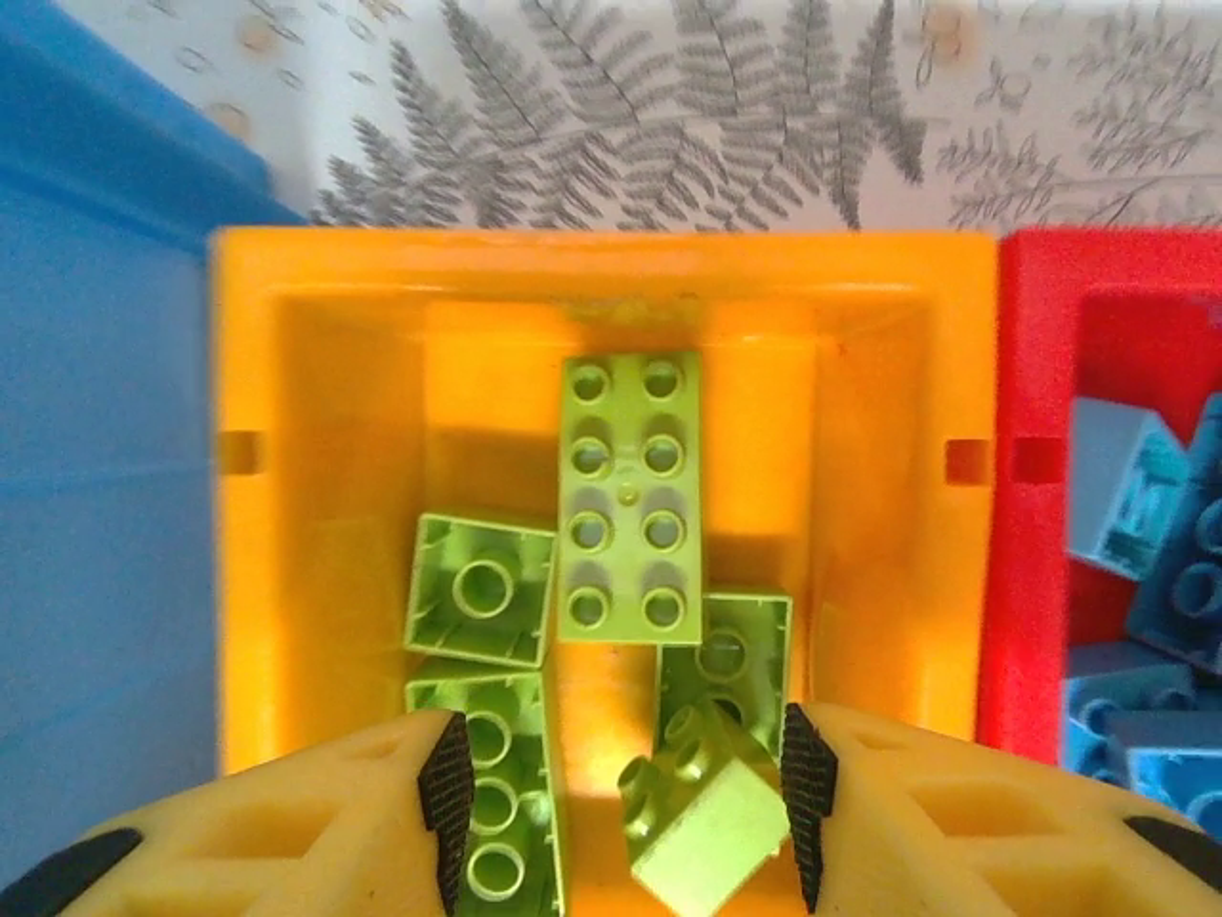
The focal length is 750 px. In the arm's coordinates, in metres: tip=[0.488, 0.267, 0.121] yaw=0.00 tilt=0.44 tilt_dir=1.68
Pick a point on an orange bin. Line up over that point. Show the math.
Orange bin: at (258, 574)
Spot straight below the gripper: (637, 625)
Gap right in the image ~ -0.058 m
Gap up in the image ~ 0.019 m
Image right, in the arm's axes = (cos(yaw), sin(yaw)) = (cos(0.00), sin(0.00)) = (1.000, 0.000)
Image up, in the arm's axes = (-sin(yaw), cos(yaw)) = (0.000, 1.000)
Move = gap right * image right + gap up * image up = -0.058 * (1.000, 0.000) + 0.019 * (0.000, 1.000) = (-0.058, 0.019) m
New position = tip + move = (0.488, 0.267) + (-0.058, 0.019) = (0.430, 0.286) m
Length of the move = sqrt((-0.058)**2 + 0.019**2) = 0.061 m
Lined up before moving (within 0.02 m)? 0.061 >= 0.02, so no
